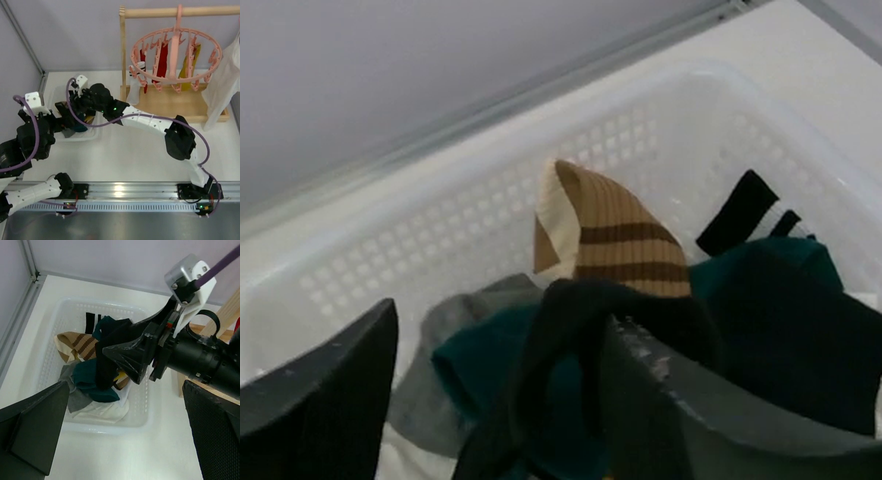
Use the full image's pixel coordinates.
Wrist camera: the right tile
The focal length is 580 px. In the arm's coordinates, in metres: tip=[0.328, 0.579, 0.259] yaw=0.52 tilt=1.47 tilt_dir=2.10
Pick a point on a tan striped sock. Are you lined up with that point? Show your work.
Tan striped sock: pixel (603, 236)
Going straight down, the gripper lands at: (528, 466)
Gap right in the picture ≈ 0.050 m
Gap up in the picture ≈ 0.125 m
Picture right, in the arm's axes = (cos(yaw), sin(yaw)) = (cos(0.52), sin(0.52)) = (0.868, 0.497)
Picture up, in the arm's axes = (-sin(yaw), cos(yaw)) = (-0.497, 0.868)
Move = gap right * picture right + gap up * picture up = 0.050 * (0.868, 0.497) + 0.125 * (-0.497, 0.868) = (-0.019, 0.133) m
Target = tip + move = (0.328, 0.579) + (-0.019, 0.133) = (0.309, 0.712) m
Length of the move = sqrt((-0.019)^2 + 0.133^2) = 0.134 m
Lined up (within 0.02 m)? 0.134 >= 0.02, so no
